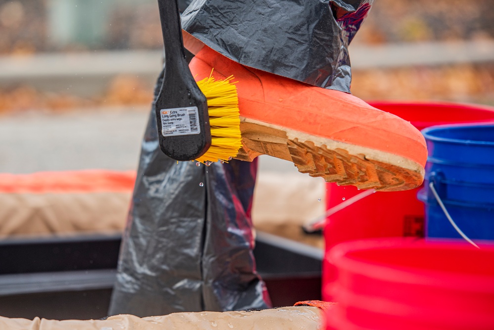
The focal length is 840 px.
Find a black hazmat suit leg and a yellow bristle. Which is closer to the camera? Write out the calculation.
Black hazmat suit leg: pixel (188, 236), depth ~ 112.6 cm
Yellow bristle: pixel (222, 118), depth ~ 92.2 cm
Compare the depths: 92.2 < 112.6
Closer to the camera: yellow bristle
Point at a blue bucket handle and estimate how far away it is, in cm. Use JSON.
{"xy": [443, 207], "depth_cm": 104.8}
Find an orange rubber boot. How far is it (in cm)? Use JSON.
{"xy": [320, 129], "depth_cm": 92.4}
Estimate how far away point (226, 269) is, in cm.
113.1
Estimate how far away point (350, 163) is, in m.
0.922
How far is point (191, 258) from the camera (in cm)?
112.2
